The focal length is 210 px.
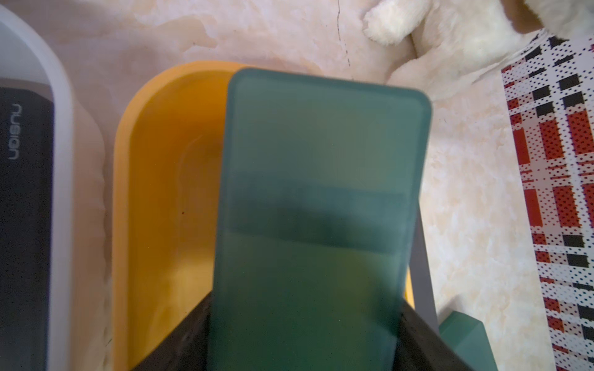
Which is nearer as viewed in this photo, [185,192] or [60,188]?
[60,188]

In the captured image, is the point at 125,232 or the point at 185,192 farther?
the point at 185,192

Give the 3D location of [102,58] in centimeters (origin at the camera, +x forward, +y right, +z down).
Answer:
(14.7, -14.0, -8.2)

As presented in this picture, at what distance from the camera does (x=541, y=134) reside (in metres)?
0.400

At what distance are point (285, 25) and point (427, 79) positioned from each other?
164mm

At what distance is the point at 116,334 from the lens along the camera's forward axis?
81 millimetres

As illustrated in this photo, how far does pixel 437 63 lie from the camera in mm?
221

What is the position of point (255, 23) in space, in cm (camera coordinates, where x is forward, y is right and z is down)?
(20.0, -4.3, -14.4)

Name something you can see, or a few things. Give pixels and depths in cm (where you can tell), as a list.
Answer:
- black case (26, 224)
- yellow bin (145, 192)
- dark green case (321, 180)
- white bin (62, 161): 8.1 cm

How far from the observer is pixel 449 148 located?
0.298 m

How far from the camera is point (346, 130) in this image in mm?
65

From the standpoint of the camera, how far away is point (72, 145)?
0.274 ft

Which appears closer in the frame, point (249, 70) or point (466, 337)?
point (249, 70)

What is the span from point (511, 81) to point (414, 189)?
0.594 meters

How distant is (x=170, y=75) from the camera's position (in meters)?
0.103

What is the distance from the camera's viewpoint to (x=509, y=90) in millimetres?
445

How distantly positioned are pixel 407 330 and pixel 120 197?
12.1cm

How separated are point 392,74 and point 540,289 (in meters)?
0.418
